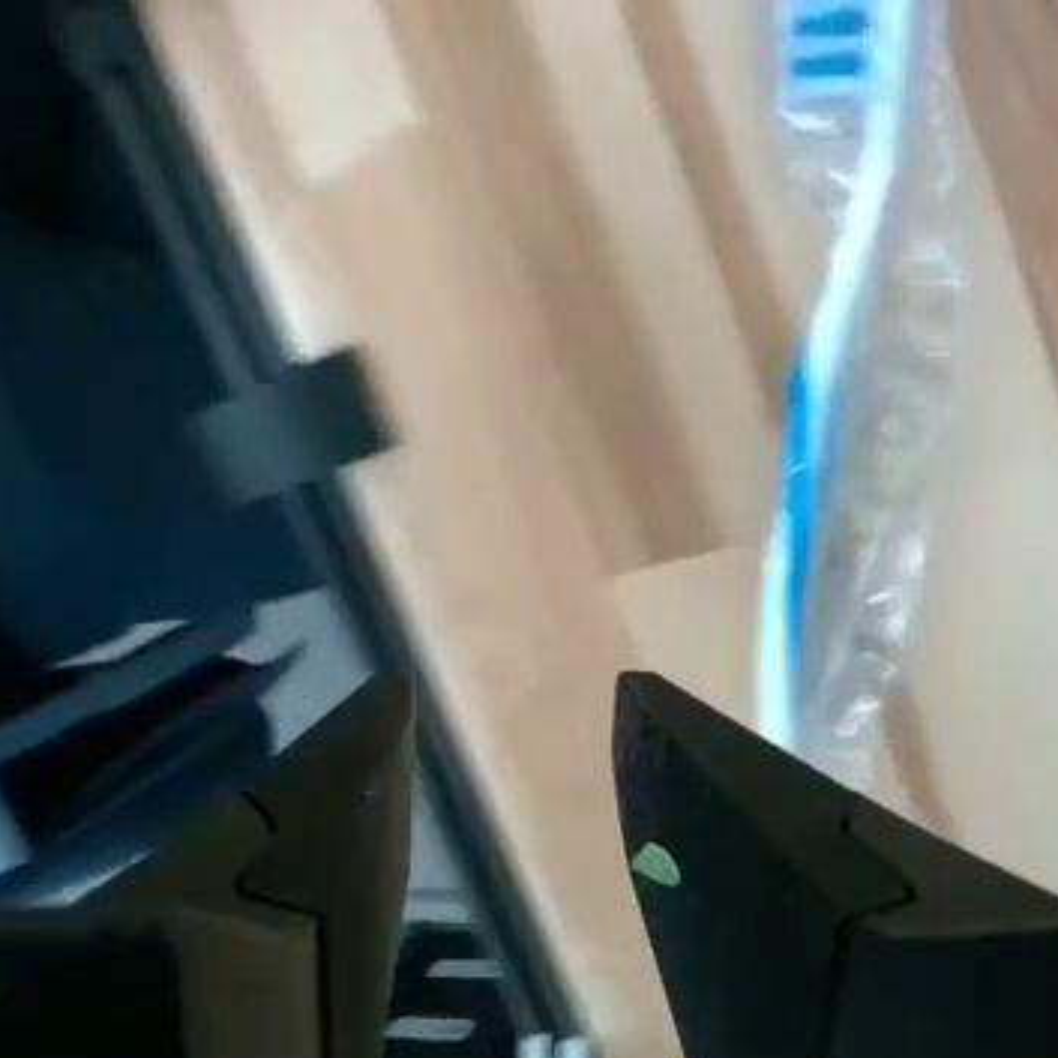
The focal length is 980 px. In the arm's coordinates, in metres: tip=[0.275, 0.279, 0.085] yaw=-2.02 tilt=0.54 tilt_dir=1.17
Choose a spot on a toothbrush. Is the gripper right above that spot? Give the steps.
Toothbrush: pixel (846, 58)
Spot straight below the gripper: (742, 478)
Gap right in the image ≈ 0.009 m
Gap up in the image ≈ 0.071 m
Image right, in the arm's axes = (cos(yaw), sin(yaw)) = (cos(-2.02), sin(-2.02)) = (-0.434, -0.901)
Image up, in the arm's axes = (-sin(yaw), cos(yaw)) = (0.901, -0.434)
Move = gap right × image right + gap up × image up = 0.009 × (-0.434, -0.901) + 0.071 × (0.901, -0.434) = (0.060, -0.039) m
Goal = tip + move = (0.275, 0.279) + (0.060, -0.039) = (0.335, 0.240) m
Distance to move = √(0.060² + (-0.039)²) = 0.072 m
Lined up (within 0.02 m)? 0.072 ≥ 0.02, so no
